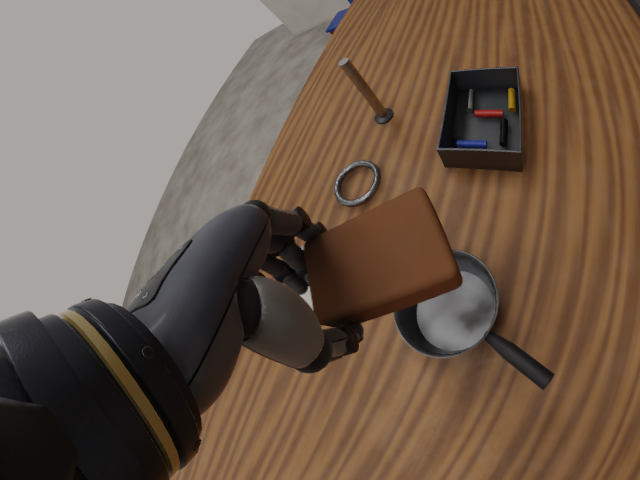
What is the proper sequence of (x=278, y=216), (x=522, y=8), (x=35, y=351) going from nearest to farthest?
(x=35, y=351), (x=278, y=216), (x=522, y=8)

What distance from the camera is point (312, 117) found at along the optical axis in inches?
33.39

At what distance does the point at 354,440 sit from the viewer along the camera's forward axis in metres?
0.42

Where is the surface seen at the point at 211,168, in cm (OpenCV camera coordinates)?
(-131.1, -86.4, 322.8)

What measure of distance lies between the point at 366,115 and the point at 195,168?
3.50 metres

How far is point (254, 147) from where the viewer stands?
2.73 meters

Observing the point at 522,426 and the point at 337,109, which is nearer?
the point at 522,426

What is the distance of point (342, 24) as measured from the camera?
1025 millimetres

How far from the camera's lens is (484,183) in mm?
451

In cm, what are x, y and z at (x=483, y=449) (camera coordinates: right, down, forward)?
(24.2, 31.0, 29.6)

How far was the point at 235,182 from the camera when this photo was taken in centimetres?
268.8

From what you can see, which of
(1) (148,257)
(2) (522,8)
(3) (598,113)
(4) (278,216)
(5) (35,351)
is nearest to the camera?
(5) (35,351)

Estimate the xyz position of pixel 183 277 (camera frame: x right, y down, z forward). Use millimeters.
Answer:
(-44, 12, 84)

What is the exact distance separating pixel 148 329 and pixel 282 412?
22.78 inches

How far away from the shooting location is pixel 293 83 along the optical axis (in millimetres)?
2805

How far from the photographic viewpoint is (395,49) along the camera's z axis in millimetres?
738

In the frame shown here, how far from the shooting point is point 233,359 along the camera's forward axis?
8.1 centimetres

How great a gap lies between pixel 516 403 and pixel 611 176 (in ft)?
1.31

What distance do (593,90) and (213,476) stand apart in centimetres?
130.4

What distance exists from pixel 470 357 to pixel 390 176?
1.274 feet

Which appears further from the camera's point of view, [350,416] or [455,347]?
[350,416]

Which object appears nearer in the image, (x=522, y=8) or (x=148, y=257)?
(x=522, y=8)

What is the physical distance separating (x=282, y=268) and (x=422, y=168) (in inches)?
17.45
